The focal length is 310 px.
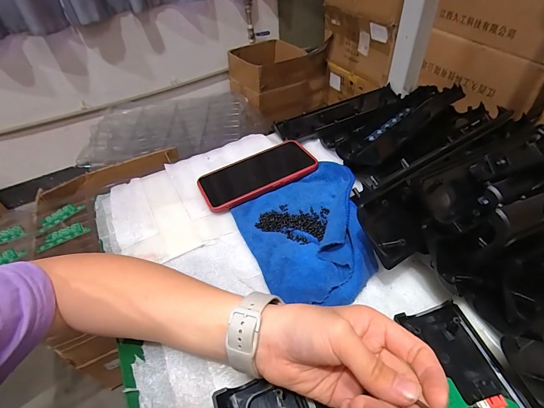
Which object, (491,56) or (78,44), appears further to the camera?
(78,44)

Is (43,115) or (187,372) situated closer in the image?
(187,372)

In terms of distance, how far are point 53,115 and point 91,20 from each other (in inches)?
17.76

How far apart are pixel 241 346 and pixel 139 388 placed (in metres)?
0.120

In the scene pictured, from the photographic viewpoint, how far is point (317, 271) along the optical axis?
13.01 inches

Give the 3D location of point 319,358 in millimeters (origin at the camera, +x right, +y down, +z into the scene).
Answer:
(31, 100, 200)

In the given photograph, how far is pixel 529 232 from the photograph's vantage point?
0.256 m

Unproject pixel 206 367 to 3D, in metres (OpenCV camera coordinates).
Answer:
(-0.058, 0.145, 0.274)

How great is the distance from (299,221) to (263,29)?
1.436 meters

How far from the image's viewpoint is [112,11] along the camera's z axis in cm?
123.3

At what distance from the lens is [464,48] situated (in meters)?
1.073

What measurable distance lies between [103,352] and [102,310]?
2.319 feet

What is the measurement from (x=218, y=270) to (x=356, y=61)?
1.511 meters

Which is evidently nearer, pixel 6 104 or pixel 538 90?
pixel 538 90

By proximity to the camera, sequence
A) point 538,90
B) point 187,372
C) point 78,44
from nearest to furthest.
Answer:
point 187,372 → point 538,90 → point 78,44

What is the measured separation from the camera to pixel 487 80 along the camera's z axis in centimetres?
112.6

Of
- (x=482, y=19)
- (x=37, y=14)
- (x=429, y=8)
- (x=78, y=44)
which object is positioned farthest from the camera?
(x=78, y=44)

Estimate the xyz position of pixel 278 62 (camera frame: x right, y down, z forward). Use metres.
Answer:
(0.031, -0.688, 1.501)

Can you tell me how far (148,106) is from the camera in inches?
59.45

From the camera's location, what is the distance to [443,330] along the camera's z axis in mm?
281

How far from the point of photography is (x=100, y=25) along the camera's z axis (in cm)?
122.3

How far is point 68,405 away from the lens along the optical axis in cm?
95.3

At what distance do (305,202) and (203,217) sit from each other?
135mm
